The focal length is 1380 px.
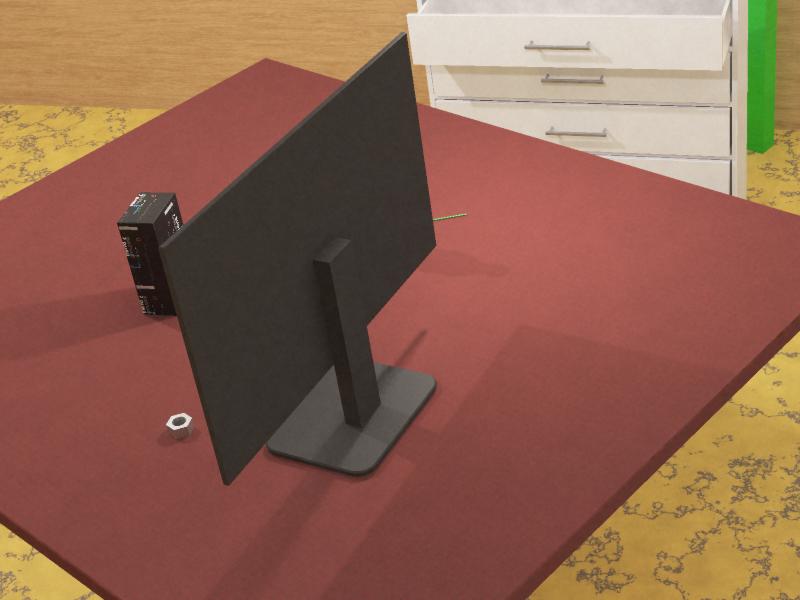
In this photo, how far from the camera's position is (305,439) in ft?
6.132

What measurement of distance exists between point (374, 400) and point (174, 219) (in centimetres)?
48.8

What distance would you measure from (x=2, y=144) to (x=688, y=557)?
3.038 meters

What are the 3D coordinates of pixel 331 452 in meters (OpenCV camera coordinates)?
(-0.092, 0.204, 1.839)

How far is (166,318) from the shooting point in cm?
217.7

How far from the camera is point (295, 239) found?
1.692 metres

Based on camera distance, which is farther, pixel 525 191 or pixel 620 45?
pixel 620 45

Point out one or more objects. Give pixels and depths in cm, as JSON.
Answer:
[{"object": "nut", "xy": [180, 425], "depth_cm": 194.5}, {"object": "box", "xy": [143, 243], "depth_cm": 210.8}]

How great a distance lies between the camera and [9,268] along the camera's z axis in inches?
93.30

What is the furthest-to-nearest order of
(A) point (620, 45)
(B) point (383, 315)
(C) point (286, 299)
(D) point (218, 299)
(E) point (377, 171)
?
1. (A) point (620, 45)
2. (B) point (383, 315)
3. (E) point (377, 171)
4. (C) point (286, 299)
5. (D) point (218, 299)

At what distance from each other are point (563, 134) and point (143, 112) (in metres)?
1.912

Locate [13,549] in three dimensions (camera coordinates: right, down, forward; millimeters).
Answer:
(-872, 563, 3105)

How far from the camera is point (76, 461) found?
6.273 feet

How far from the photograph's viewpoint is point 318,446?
1853 millimetres

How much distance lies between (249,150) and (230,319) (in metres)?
1.063

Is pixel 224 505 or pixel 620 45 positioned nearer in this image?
pixel 224 505

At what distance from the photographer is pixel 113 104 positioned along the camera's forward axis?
4.961 m

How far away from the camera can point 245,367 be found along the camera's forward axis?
1.644m
